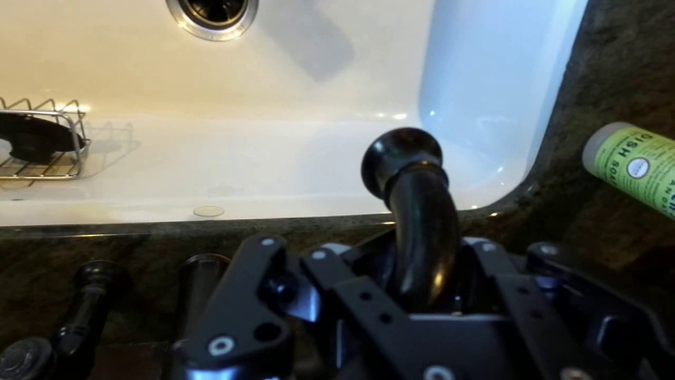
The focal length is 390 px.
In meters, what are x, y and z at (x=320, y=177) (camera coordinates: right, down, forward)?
(-0.024, -0.017, 0.473)

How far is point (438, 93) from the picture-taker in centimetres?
56.0

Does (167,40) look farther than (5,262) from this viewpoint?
Yes

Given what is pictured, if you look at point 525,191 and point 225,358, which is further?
point 525,191

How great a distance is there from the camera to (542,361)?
0.238 ft

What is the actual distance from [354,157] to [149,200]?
9.97 inches

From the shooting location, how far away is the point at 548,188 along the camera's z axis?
0.445 m

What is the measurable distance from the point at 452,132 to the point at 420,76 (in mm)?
100

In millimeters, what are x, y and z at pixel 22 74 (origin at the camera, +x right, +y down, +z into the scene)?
(-390, -143, 475)

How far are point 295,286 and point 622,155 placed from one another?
421 millimetres

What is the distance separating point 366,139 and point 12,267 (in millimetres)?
422

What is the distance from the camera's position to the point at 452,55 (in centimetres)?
53.4

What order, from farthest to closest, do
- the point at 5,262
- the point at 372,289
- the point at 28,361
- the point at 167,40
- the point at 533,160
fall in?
1. the point at 167,40
2. the point at 533,160
3. the point at 5,262
4. the point at 28,361
5. the point at 372,289

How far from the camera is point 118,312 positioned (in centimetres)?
40.2

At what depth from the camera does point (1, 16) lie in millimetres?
445

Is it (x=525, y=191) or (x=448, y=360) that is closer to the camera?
(x=448, y=360)

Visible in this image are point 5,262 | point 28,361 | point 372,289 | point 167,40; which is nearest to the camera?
point 372,289

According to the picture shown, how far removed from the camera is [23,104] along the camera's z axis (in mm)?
490

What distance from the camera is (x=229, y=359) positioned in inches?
3.17

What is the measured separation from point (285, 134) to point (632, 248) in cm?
50.3

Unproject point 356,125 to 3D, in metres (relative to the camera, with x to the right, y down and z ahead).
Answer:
(0.024, -0.100, 0.585)

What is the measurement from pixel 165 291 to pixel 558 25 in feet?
1.589

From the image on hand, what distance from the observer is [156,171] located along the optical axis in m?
0.443
